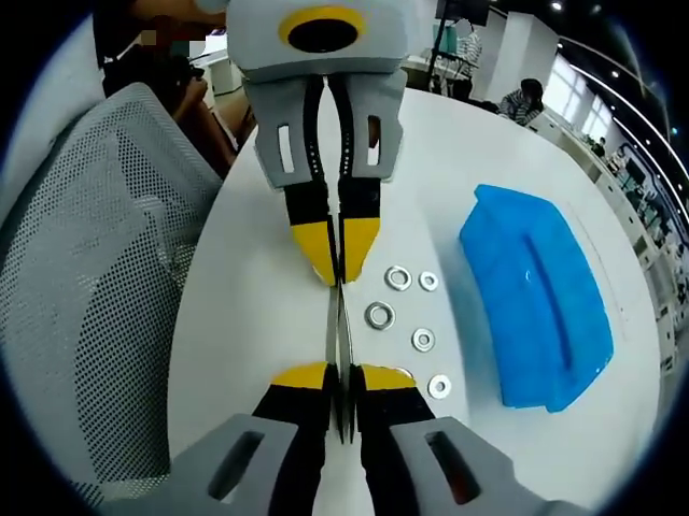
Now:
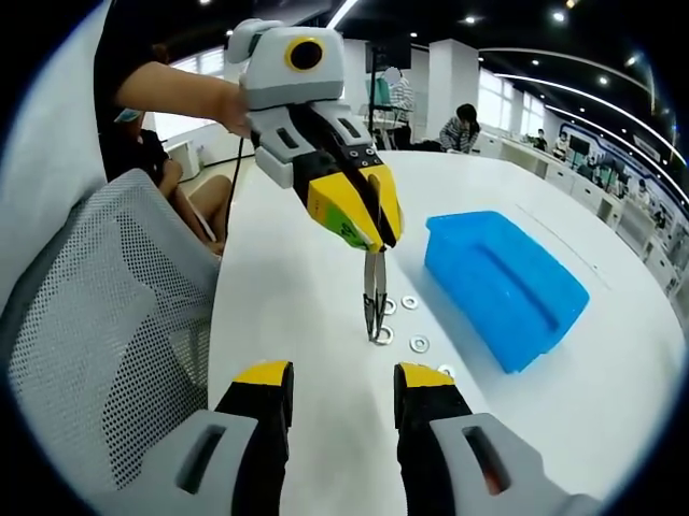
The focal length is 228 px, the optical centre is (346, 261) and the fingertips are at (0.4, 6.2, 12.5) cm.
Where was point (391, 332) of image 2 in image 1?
[393, 315]
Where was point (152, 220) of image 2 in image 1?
[149, 136]
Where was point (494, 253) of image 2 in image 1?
[538, 253]
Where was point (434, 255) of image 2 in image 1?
[473, 230]
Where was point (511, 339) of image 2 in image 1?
[525, 369]
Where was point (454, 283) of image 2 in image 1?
[486, 273]
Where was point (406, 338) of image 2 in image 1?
[409, 327]
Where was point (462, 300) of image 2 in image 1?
[488, 298]
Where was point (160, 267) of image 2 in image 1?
[154, 186]
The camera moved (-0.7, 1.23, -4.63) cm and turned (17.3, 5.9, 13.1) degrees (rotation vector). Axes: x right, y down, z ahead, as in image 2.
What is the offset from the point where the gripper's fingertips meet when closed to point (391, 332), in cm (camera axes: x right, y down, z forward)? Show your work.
In image 1: (393, 315)
Lens distortion: small
Corrected for the turn = (393, 315) rotated by (-17.3, -5.9, -13.1) degrees = (394, 382)
Disparity in y = 382 - 332 = 50 px
Pixels from centre = 382 - 261 = 121 px
Depth = (focal length * move down - pixels from centre * move ahead) / disparity = (228 * 1.23 - 121 * (-4.63)) / 50 = (280.44 - (-560.23)) / 50 = 840.67 / 50 = 16.8 cm
Right of the camera ~ 3.5 cm
Down from the camera ~ 5.5 cm
Offset = (right, down, depth) - fingertips = (3.5, 5.5, 16.8) - (0.4, 6.2, 12.5) = (3.1, -0.7, 4.3) cm
If I closed now, would that point be between the fingertips? no
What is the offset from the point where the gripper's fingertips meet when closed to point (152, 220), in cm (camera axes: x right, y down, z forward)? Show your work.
In image 1: (149, 136)
Lens distortion: too large to triangulate
Depth by eye ~ 17.2 cm
Right of the camera ~ -20.5 cm
Down from the camera ~ -4.3 cm
Offset = (right, down, depth) - fingertips = (-20.5, -4.3, 17.2) - (0.4, 6.2, 12.5) = (-20.9, -10.5, 4.7) cm
If I closed now, would that point be between the fingertips? no
